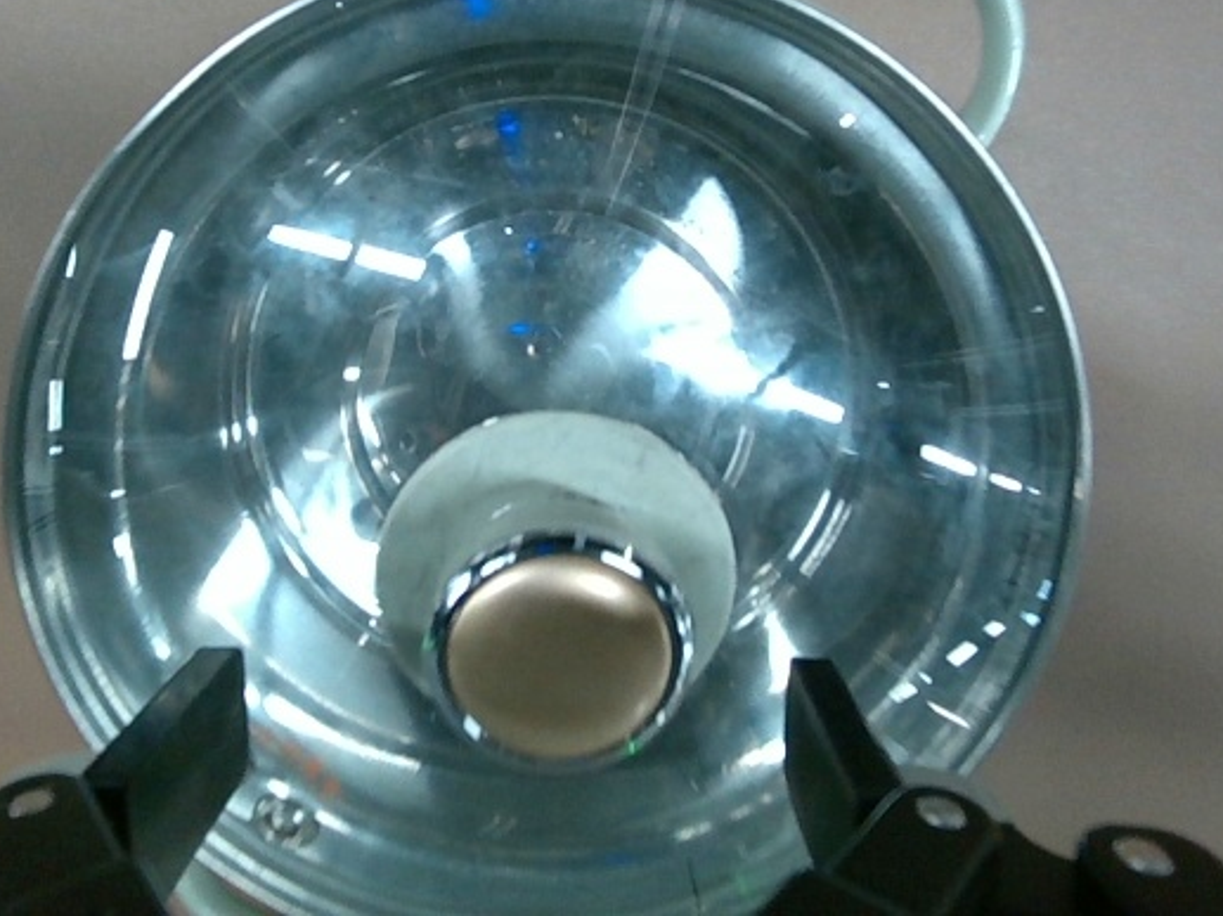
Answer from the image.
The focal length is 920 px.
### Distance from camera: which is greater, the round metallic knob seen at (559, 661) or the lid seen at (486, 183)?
The lid is more distant.

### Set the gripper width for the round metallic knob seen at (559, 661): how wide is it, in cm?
Probably around 4 cm.

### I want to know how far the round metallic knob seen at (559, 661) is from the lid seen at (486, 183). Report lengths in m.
It's about 0.14 m.

